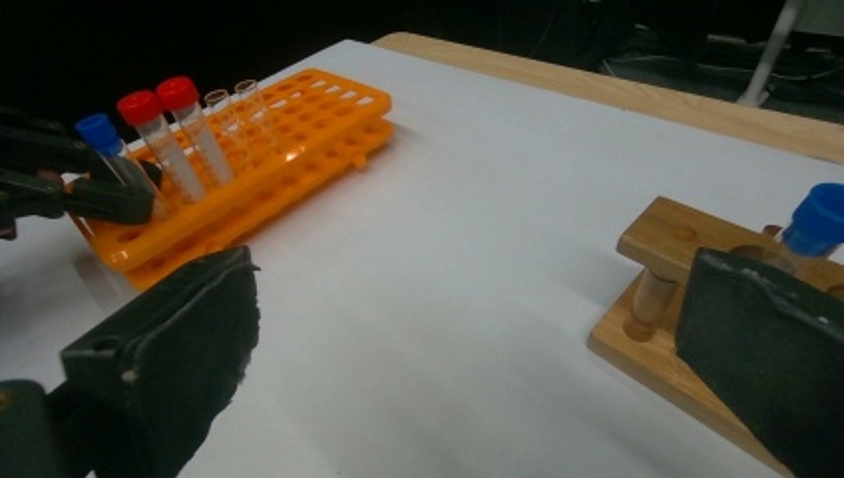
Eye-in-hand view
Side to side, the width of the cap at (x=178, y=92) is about 0.019 m.
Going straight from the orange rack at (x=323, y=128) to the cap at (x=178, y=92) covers 0.112 m.
